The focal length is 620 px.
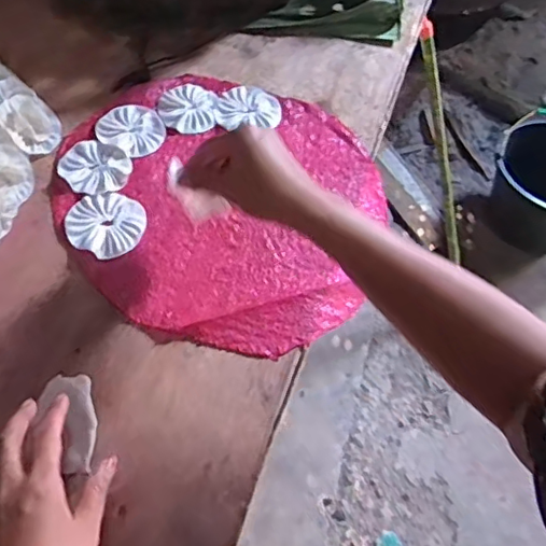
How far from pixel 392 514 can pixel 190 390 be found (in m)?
1.047

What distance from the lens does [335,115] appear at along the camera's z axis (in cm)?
75.2

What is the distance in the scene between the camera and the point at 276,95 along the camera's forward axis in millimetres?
760

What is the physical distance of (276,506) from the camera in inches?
56.95

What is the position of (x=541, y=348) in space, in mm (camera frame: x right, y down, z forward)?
(188, 50, 472)

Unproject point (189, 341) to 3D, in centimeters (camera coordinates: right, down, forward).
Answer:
(-8.1, 6.3, 59.9)

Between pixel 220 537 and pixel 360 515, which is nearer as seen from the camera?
pixel 220 537

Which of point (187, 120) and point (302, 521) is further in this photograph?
point (302, 521)

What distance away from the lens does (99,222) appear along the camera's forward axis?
2.108 feet

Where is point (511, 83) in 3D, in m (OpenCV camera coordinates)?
(0.796, -0.644, 2.112)

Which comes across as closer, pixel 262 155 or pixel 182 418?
pixel 262 155

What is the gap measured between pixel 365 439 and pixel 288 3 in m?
1.057

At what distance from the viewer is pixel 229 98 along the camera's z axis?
2.449 feet

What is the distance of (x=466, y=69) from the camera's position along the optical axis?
83.27 inches

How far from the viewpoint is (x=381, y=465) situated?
1.527 metres

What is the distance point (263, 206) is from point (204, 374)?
0.174 metres

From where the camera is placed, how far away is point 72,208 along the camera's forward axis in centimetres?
64.7

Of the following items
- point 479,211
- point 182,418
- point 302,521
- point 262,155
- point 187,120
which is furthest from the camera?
point 479,211

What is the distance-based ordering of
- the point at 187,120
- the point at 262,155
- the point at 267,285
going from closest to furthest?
the point at 262,155 → the point at 267,285 → the point at 187,120

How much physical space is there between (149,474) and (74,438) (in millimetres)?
69

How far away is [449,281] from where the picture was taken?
0.490 meters

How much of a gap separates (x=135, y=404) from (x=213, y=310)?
0.372 feet

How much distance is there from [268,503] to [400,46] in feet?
3.384
